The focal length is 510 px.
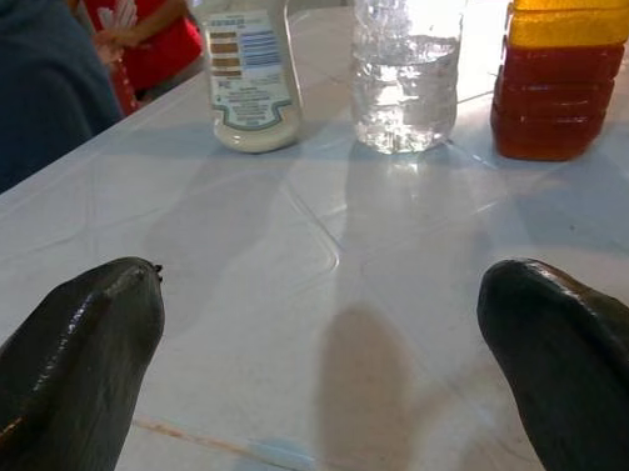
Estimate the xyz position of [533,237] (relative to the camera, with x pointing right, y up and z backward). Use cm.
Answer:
(9.5, -0.1, -22.7)

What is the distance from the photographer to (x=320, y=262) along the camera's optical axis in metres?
0.22

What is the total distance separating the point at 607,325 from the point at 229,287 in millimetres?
162

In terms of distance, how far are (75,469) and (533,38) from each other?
10.74 inches

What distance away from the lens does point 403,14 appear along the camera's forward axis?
269mm

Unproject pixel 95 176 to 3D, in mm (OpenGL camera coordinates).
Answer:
(-141, 38, -323)

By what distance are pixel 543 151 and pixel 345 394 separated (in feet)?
0.63

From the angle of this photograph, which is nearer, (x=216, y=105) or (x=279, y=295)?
(x=279, y=295)

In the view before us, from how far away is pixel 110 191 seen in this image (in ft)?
0.99

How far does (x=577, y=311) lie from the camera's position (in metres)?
0.07

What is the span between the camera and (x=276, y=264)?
0.738ft

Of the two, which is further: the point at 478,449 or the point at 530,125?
the point at 530,125

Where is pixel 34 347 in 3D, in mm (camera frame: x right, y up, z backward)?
(-36, -15, -64)

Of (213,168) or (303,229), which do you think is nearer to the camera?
(303,229)

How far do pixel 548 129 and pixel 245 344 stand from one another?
0.653ft

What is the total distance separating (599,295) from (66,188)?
0.31 m

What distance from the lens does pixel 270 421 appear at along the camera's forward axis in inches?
6.11

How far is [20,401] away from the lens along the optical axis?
57mm

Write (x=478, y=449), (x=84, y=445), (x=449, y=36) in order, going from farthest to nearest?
(x=449, y=36), (x=478, y=449), (x=84, y=445)

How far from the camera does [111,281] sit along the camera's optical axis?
7.9cm

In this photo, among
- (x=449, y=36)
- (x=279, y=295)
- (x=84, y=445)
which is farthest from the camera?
(x=449, y=36)

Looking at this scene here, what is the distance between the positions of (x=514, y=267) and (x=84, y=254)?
0.701ft

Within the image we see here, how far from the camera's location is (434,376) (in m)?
0.17
